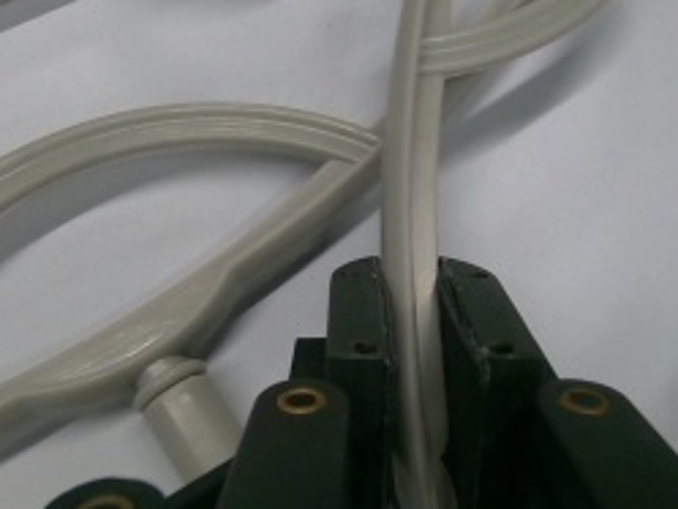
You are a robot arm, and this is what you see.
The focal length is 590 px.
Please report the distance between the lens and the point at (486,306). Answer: 8.1 cm
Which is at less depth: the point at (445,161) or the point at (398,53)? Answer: the point at (398,53)
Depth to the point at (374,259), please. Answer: 9.9 cm
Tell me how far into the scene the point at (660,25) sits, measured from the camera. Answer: 15.3 cm
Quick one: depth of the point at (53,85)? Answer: 13.5 cm
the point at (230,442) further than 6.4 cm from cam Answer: yes
